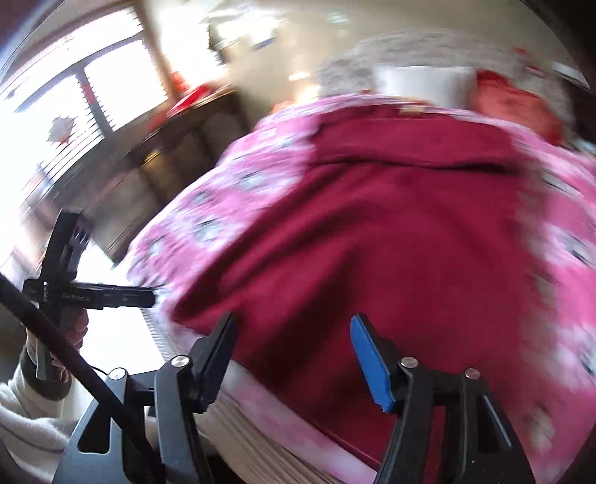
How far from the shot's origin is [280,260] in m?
0.246

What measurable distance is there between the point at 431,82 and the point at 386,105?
502 millimetres

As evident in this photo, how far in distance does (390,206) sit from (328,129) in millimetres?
243

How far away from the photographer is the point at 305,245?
0.802ft

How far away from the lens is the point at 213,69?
1498 mm

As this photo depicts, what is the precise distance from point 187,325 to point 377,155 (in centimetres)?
34.3

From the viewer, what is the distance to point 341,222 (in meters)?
0.247

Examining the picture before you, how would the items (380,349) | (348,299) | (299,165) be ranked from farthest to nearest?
1. (299,165)
2. (348,299)
3. (380,349)

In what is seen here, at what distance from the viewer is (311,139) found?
400mm

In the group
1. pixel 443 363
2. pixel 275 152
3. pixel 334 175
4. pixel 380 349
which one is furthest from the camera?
pixel 275 152

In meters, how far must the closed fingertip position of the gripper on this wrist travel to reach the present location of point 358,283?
0.081

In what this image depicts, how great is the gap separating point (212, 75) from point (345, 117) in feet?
6.683

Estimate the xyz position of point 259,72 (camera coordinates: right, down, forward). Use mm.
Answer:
(-271, -1445, 1359)

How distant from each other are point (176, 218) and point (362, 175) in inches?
13.71

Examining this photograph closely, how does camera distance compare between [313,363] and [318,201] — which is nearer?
[313,363]

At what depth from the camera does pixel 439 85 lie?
0.534 m

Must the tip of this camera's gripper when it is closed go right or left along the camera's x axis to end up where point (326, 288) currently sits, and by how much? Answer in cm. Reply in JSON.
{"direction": "right", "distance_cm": 2.7}

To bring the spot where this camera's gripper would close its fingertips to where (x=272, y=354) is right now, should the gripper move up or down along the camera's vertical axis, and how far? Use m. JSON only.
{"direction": "down", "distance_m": 0.039}

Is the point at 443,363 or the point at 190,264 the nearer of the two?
the point at 443,363

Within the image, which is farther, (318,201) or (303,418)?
(318,201)

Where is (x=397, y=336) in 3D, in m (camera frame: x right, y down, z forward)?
(0.076, 0.058, 0.148)

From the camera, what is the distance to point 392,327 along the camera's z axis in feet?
0.503

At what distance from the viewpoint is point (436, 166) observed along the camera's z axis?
0.800ft

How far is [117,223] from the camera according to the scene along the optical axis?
1843mm

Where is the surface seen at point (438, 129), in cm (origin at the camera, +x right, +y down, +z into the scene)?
(22.6, -19.9, 26.3)

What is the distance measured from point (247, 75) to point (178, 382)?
207.4 cm

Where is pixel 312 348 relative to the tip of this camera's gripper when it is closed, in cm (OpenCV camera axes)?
(1.3, 3.1, 3.0)
